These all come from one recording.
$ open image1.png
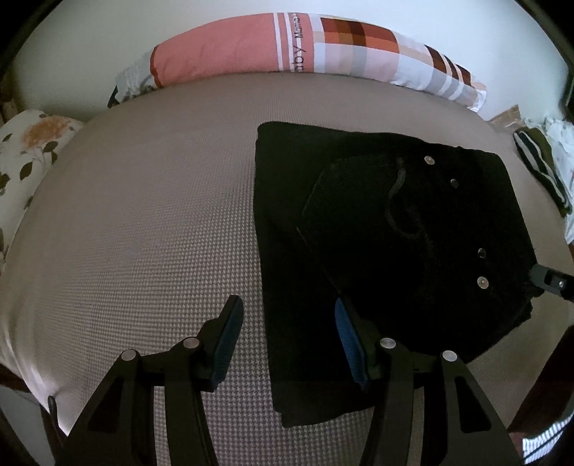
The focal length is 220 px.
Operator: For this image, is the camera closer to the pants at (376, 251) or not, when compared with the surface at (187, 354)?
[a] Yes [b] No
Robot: b
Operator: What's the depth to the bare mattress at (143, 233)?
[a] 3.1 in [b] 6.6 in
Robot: b
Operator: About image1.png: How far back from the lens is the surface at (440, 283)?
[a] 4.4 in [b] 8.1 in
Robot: a
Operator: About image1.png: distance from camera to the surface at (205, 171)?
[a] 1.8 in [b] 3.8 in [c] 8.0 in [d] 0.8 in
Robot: c
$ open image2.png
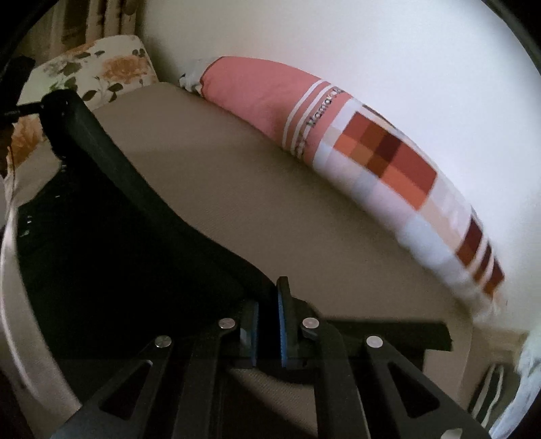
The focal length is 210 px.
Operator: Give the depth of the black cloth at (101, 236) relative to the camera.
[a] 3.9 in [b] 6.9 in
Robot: b
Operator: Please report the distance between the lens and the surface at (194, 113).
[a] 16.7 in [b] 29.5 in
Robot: a
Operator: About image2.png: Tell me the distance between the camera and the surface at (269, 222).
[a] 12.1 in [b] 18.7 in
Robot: a
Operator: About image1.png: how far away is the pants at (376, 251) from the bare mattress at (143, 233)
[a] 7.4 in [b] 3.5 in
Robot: a
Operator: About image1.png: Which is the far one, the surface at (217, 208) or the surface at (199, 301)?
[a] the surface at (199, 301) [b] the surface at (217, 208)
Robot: b
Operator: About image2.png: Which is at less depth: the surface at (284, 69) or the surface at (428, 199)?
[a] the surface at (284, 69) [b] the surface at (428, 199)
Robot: b
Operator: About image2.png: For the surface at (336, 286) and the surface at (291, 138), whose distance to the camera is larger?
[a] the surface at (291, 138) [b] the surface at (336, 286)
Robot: a
